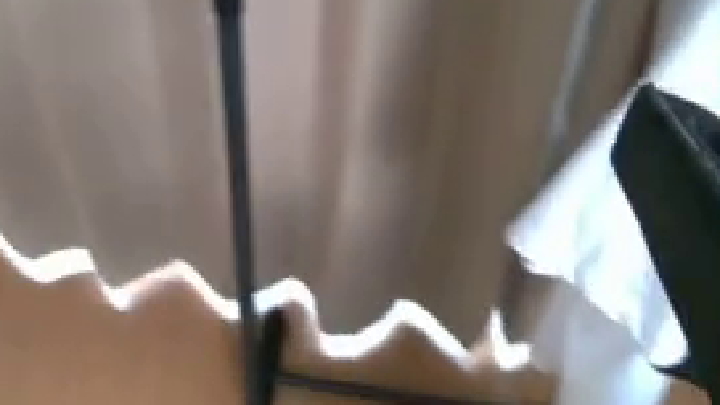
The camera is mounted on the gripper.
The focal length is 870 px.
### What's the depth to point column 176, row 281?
1.4m

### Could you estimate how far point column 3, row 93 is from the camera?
1.1m

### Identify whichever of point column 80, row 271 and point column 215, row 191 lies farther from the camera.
point column 80, row 271

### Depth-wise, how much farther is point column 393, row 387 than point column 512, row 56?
0.4m

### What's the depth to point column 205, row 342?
1.4m

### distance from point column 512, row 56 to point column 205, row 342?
0.7m

